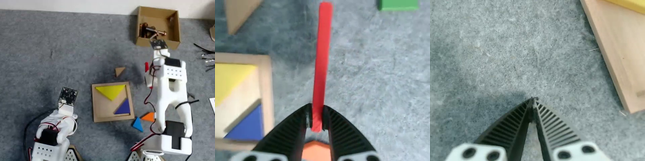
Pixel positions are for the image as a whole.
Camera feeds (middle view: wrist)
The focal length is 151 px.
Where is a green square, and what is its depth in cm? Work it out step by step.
Location: (397, 5)
Edge pixels: (376, 5), (418, 5)
Span in the image = 418 − 376 = 42 px
Real span ≈ 4.0 cm
Depth = focal length × real span ÷ span in the image = 151 × 4.0 ÷ 42 = 14.4 cm
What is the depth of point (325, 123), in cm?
11.4
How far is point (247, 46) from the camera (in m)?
0.16
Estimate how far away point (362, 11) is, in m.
0.16
